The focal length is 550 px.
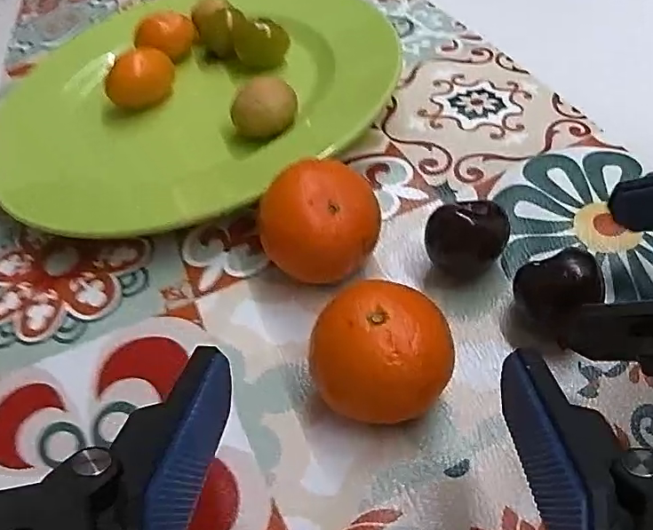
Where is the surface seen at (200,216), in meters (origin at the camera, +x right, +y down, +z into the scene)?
(-0.044, -0.016, 0.185)

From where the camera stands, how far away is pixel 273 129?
21.9cm

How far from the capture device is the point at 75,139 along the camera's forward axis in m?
0.250

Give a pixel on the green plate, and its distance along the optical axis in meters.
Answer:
(87, 182), 0.222 meters

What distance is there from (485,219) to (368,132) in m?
0.088

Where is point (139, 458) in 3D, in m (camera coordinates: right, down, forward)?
(-0.030, 0.032, 0.082)

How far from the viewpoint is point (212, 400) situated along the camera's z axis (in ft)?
0.358

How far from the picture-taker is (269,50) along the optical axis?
10.14 inches

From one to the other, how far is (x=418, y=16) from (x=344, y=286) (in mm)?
203

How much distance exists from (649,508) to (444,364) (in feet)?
0.263

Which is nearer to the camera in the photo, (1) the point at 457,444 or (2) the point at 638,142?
(1) the point at 457,444

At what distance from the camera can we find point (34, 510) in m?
0.068

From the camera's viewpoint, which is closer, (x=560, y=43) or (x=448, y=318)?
(x=448, y=318)

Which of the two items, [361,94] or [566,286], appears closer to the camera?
[566,286]

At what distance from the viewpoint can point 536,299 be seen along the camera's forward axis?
15.3cm

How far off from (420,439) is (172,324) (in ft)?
0.298

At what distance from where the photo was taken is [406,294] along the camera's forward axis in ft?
0.471

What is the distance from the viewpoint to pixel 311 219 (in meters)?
0.164
